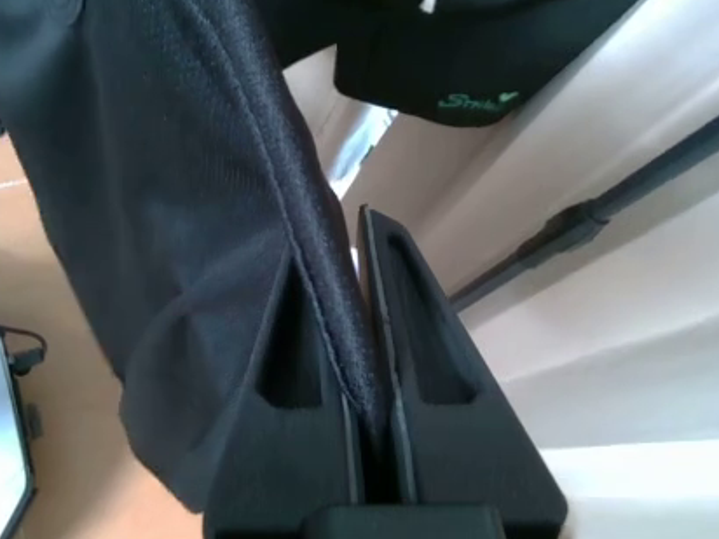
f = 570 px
* **the point at (182, 525) camera range:** 101.4cm
* **depth reading for the point at (14, 501):** 74.1cm
* **camera range to the point at (520, 374):** 101.0cm
* **closest to lens, the point at (505, 232) or the point at (582, 89):** the point at (582, 89)
* **shallower of the point at (358, 145) and the point at (561, 171):** the point at (561, 171)
